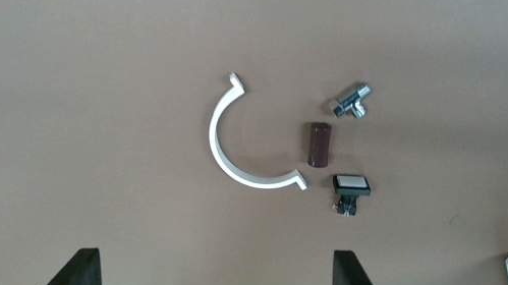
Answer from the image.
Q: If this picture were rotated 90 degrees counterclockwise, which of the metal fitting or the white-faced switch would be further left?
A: the metal fitting
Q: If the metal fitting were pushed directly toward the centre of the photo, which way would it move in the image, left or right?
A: left
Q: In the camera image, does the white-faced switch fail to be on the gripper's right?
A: no
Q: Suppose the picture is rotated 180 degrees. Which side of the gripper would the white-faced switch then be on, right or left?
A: left
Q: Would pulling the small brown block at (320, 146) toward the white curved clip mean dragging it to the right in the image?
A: no
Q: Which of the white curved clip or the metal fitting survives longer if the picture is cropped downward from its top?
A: the white curved clip
